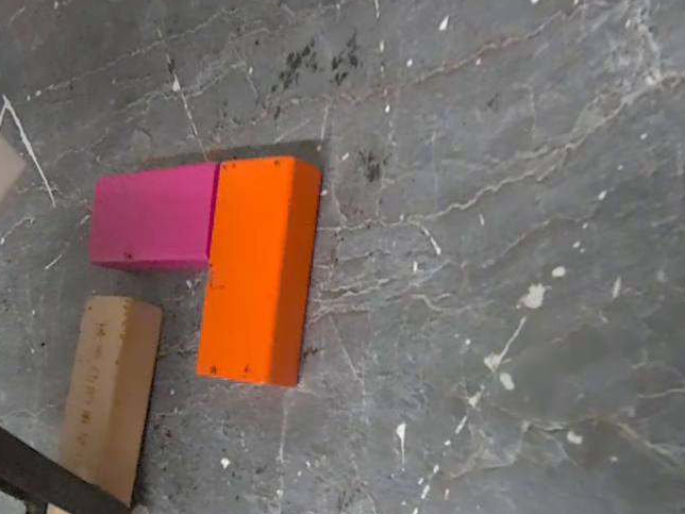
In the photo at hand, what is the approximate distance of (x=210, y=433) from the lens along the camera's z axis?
227 mm

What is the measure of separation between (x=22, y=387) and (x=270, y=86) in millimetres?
157

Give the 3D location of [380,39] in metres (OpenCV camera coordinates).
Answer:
(0.012, -0.055, 0.217)

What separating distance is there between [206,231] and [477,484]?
109 mm

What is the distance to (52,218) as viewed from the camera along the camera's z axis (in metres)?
0.304

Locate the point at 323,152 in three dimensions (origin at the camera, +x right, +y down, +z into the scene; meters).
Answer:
(-0.005, -0.027, 0.221)

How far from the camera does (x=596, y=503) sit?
150 mm

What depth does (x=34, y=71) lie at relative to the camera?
33.2 cm

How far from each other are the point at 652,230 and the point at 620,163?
0.017 metres

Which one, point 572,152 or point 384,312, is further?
point 384,312

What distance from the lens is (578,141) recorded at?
17.2 cm

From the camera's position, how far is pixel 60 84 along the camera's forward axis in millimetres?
318

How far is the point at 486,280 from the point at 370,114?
0.061 meters

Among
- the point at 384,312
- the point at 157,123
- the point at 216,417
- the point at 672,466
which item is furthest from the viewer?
the point at 157,123

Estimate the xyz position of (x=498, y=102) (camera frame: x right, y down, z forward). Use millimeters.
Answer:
(40, -35, 188)

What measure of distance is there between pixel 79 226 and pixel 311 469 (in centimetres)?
14.5

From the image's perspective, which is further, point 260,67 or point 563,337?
point 260,67

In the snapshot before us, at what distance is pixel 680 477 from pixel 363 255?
0.329 ft

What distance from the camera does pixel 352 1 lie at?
0.226 m

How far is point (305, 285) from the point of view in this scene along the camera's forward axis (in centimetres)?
21.2

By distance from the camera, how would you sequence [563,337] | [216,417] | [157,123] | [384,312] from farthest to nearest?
[157,123], [216,417], [384,312], [563,337]

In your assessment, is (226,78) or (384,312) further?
(226,78)

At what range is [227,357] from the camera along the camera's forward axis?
0.209 m
